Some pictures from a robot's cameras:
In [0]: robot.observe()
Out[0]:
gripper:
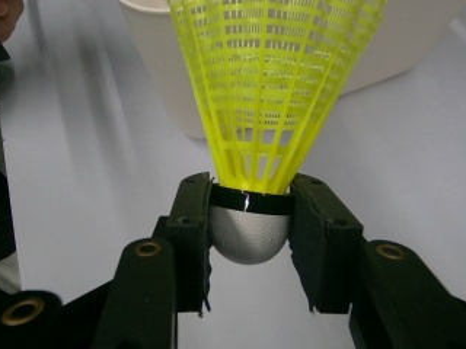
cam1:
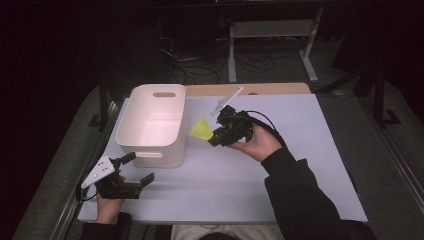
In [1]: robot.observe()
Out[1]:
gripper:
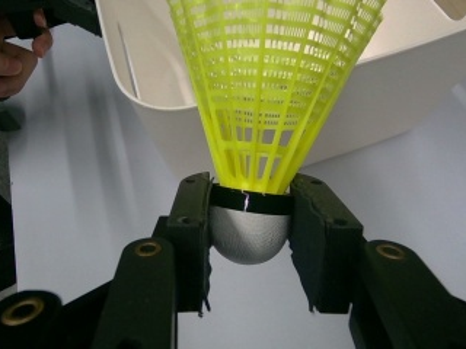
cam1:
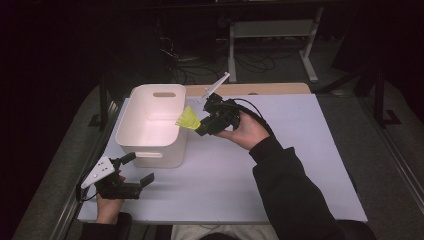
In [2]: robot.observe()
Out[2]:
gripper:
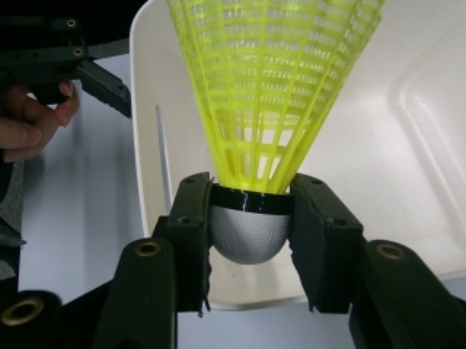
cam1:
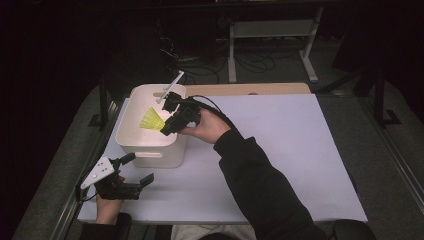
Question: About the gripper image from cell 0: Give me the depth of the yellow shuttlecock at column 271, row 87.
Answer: 6.9 centimetres

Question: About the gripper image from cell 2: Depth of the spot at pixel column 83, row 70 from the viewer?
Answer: 18.5 centimetres

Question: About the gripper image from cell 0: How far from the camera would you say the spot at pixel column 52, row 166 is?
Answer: 28.4 centimetres

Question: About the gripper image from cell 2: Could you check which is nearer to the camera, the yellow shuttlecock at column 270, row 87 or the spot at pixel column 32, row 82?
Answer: the yellow shuttlecock at column 270, row 87

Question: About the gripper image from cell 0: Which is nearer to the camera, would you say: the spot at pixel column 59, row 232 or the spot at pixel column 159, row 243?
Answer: the spot at pixel column 159, row 243

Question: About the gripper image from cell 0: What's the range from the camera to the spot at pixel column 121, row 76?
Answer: 32.1 centimetres

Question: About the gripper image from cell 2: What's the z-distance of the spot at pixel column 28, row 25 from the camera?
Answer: 18.2 centimetres

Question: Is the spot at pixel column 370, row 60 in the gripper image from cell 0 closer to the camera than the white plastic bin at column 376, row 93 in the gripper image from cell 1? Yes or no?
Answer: no

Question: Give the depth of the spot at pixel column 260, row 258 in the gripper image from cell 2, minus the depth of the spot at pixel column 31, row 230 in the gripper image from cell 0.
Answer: -17.0 centimetres

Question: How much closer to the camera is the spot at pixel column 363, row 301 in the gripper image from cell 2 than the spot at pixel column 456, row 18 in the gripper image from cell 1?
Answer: 21.9 centimetres

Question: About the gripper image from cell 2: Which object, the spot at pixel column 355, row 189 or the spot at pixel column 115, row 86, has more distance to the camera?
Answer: the spot at pixel column 355, row 189

